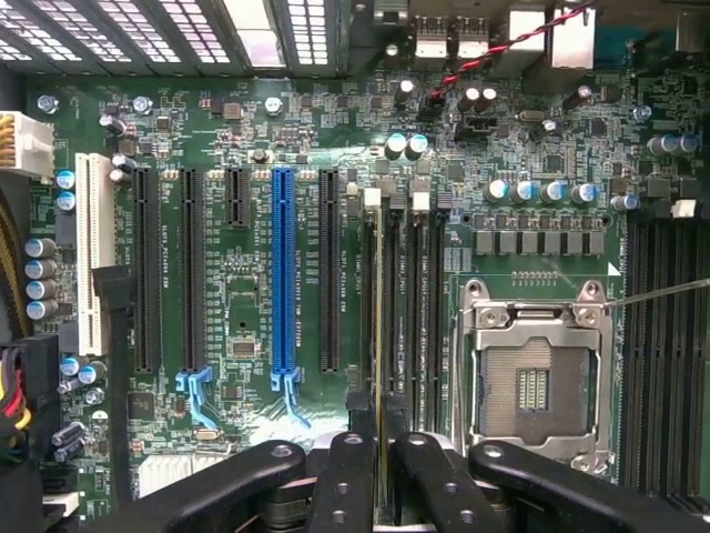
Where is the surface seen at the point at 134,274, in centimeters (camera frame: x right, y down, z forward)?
(-9.6, 0.1, 19.1)

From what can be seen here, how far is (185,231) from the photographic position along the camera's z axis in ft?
0.627

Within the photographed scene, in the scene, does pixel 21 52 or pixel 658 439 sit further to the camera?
pixel 658 439

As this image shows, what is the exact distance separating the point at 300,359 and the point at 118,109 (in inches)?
5.52

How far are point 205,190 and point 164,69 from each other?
0.054 m

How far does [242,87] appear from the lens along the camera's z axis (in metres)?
0.197

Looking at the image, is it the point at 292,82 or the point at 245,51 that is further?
the point at 292,82

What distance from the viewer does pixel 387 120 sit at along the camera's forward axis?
200 mm

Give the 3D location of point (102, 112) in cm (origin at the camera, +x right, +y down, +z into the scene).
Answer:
(-11.3, -7.2, 19.5)

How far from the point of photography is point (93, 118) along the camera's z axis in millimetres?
195

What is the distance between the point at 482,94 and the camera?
19.0cm

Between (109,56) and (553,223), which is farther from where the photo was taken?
(553,223)

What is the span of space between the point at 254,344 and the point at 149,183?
8.5cm

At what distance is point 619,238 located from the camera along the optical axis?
205 mm

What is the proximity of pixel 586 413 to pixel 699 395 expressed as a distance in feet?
0.185

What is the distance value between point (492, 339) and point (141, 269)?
0.160 meters

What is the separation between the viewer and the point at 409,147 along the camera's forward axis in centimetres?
19.4

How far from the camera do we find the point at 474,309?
0.662 ft

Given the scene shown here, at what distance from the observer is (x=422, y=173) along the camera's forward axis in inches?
7.91

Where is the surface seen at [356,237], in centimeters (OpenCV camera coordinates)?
(0.1, -1.6, 20.1)

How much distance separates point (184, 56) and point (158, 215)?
6.9 centimetres
